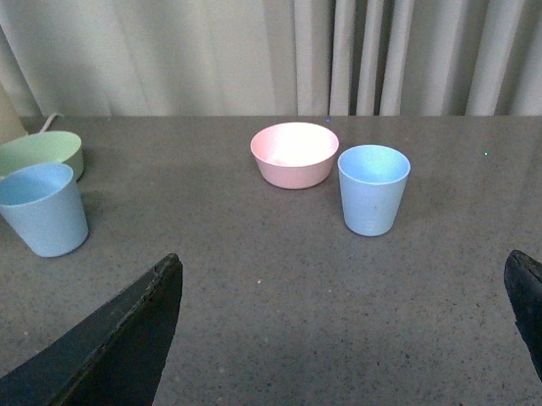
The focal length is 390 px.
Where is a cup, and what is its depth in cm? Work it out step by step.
Pixel: (373, 171)
Opposite edges: (374, 145), (374, 235)
Size in pixels = 235 − 145 = 90 px
Real size ≈ 10.3 cm
Distance from the camera = focal length × real size / size in pixels = 390 × 10.3 / 90 = 44.6 cm
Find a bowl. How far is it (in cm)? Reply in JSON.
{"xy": [295, 151], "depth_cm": 59.1}
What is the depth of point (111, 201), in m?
0.508
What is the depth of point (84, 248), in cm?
43.4
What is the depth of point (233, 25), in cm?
63.5
